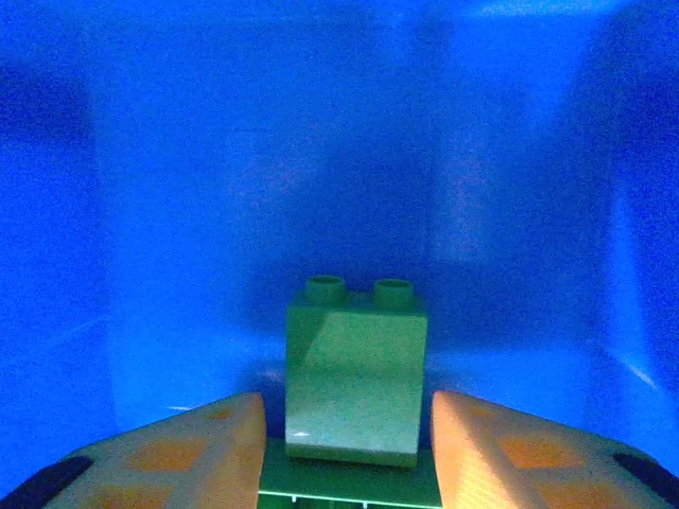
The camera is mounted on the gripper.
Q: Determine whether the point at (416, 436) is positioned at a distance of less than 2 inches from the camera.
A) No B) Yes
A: A
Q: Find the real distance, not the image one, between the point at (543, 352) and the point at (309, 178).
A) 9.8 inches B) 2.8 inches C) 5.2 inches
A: B
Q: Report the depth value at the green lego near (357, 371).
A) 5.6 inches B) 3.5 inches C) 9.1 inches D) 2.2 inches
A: B
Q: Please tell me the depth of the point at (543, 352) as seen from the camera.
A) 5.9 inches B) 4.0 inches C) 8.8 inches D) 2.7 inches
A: B
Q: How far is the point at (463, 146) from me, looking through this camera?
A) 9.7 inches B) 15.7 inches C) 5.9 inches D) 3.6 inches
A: D
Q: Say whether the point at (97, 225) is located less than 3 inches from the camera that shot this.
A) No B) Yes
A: A
